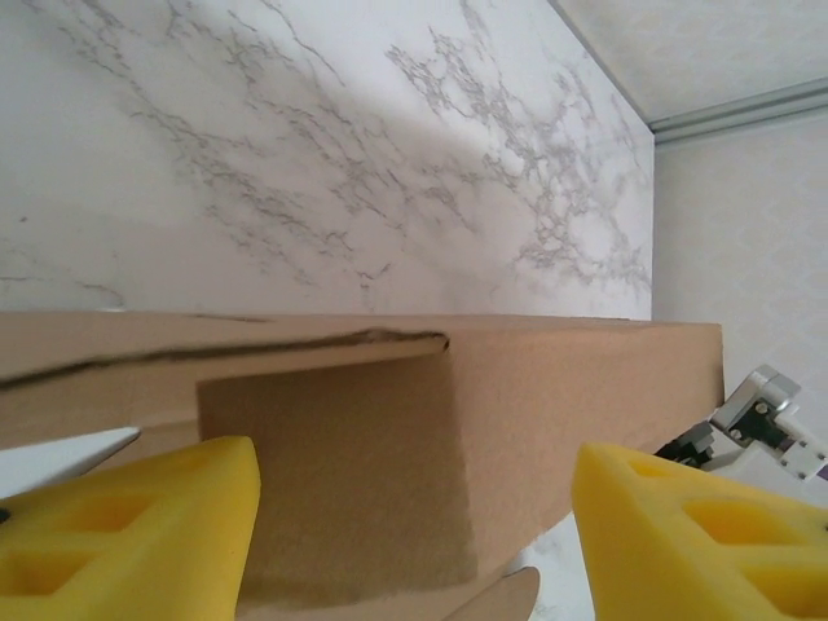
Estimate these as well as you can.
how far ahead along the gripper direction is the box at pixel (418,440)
1.0 cm
